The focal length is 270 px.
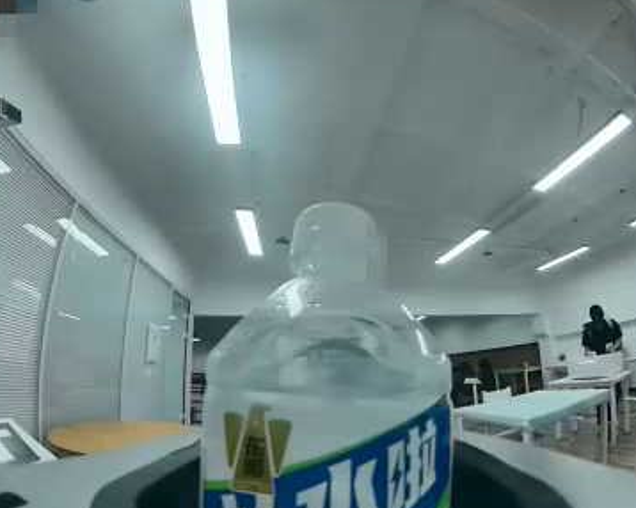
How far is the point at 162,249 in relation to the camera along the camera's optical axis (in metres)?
3.744

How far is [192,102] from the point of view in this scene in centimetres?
254.9

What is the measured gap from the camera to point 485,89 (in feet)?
7.866

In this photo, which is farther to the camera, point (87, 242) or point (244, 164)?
point (244, 164)

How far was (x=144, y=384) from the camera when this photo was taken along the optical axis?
269.8 centimetres

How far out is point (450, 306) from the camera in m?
5.346

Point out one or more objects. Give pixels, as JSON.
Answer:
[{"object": "bottle", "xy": [327, 496]}]

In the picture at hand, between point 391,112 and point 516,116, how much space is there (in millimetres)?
1494

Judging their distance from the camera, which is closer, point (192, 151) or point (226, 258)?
point (192, 151)

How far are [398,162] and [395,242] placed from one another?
250.1 cm

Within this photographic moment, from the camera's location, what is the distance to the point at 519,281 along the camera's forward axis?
572.5 cm

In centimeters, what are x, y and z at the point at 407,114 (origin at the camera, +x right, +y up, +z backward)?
(98.7, 158.9, -283.2)

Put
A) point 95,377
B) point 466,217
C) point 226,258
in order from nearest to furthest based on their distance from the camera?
point 95,377 → point 466,217 → point 226,258

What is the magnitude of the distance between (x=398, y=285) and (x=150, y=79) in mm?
5209

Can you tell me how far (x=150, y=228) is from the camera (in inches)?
133.46

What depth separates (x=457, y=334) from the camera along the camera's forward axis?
535.4cm

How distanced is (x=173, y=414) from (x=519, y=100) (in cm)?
618.0

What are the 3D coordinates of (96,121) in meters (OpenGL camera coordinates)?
(-2.496, 1.591, -2.485)
